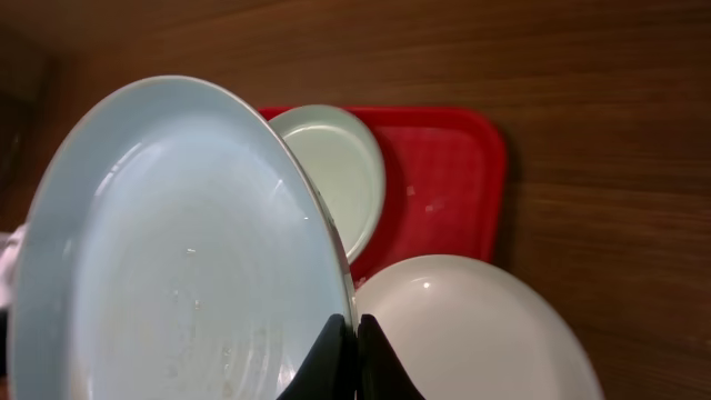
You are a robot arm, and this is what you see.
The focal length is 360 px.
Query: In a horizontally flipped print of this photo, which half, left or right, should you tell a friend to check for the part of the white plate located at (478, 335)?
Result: Left.
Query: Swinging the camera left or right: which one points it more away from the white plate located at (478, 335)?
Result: Left.
